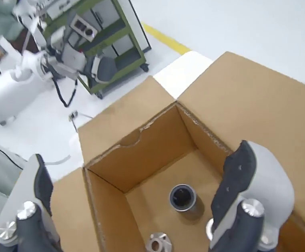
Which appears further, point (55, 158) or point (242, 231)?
point (55, 158)

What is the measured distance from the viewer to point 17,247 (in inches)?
2.71

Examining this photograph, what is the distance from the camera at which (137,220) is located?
1.368 feet

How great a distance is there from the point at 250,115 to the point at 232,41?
171.6 centimetres

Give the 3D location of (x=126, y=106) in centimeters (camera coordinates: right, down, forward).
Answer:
(-6.2, -4.1, 43.3)

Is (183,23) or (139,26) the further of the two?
(183,23)

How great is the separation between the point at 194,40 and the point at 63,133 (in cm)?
161.4

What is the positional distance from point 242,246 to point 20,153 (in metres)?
2.483

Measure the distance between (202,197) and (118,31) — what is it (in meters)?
1.601

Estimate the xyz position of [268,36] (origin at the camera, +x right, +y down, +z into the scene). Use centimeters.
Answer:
(90.2, -70.0, 157.1)

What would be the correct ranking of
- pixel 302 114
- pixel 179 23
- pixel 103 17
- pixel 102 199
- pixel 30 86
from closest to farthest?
pixel 302 114 → pixel 102 199 → pixel 30 86 → pixel 103 17 → pixel 179 23

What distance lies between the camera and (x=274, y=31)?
1.572 m

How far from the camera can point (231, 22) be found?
189.6cm

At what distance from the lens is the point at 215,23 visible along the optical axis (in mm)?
1986

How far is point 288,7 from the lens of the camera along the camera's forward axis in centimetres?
166.5

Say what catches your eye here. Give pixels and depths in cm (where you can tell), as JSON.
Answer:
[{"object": "cylinder", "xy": [185, 201]}, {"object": "box", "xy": [147, 157], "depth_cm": 43.2}]

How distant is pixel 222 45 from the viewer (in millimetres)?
1755

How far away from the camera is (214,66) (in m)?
0.355
